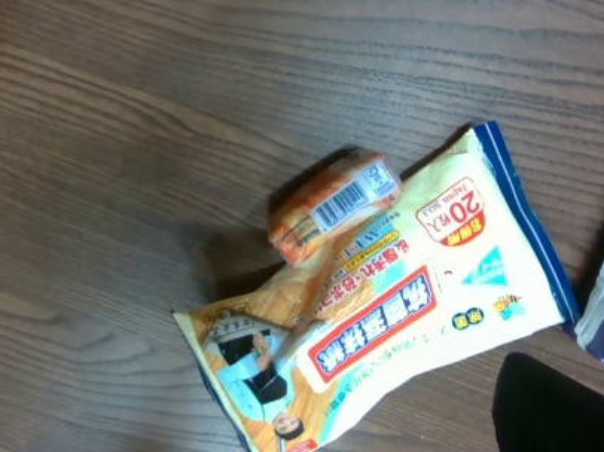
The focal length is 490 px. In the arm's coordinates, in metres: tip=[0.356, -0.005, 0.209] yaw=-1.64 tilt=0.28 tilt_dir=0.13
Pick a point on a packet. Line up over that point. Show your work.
Packet: pixel (411, 287)
Spot straight below the gripper: (251, 202)
Error right in the picture ~ 0.094 m
Error up in the picture ~ -0.043 m
Picture right, in the arm's axes = (cos(yaw), sin(yaw)) = (cos(-1.64), sin(-1.64)) = (-0.069, -0.998)
Picture up, in the arm's axes = (-sin(yaw), cos(yaw)) = (0.998, -0.069)
Move = error right * picture right + error up * picture up = 0.094 * (-0.069, -0.998) + (-0.043) * (0.998, -0.069) = (-0.049, -0.091) m
New position = tip + move = (0.356, -0.005) + (-0.049, -0.091) = (0.307, -0.096) m
Distance to move = sqrt((-0.049)**2 + (-0.091)**2) = 0.103 m
Lined up already (within 0.02 m)? 0.103 >= 0.02, so no
